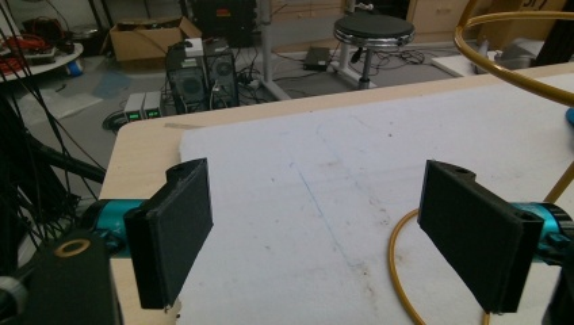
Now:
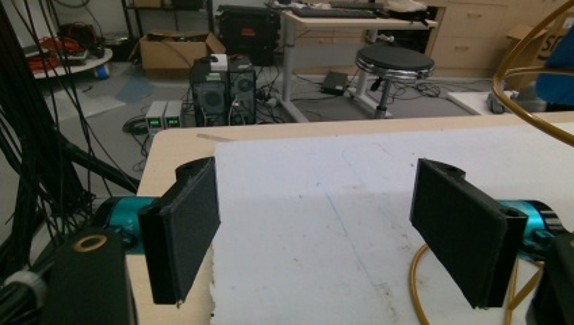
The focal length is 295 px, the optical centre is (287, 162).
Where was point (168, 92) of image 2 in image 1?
[146, 84]
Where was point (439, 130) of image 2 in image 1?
[418, 96]
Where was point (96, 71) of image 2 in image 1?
[68, 68]
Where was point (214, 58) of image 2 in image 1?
[188, 44]
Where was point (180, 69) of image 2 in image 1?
[156, 58]
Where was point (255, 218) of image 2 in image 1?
[224, 207]
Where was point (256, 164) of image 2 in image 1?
[226, 149]
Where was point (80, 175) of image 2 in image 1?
[60, 177]
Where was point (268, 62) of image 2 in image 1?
[247, 43]
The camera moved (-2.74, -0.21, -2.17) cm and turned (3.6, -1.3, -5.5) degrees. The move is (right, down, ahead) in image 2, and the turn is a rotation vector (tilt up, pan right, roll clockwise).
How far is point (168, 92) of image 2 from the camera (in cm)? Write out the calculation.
Match in image 1: (146, 84)
Lens distortion: small
Corrected for the turn = (146, 84) rotated by (-3.6, 1.3, 5.5) degrees = (163, 92)
Disparity in x = 163 − 168 = -5 px, too small to triangulate
Depth by eye ≈ 224.8 cm
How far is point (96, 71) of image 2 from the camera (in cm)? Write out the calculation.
Match in image 1: (68, 68)
Lens distortion: small
Corrected for the turn = (68, 68) rotated by (-3.6, 1.3, 5.5) degrees = (91, 70)
Disparity in x = 91 − 96 = -5 px, too small to triangulate
Depth by eye ≈ 238.4 cm
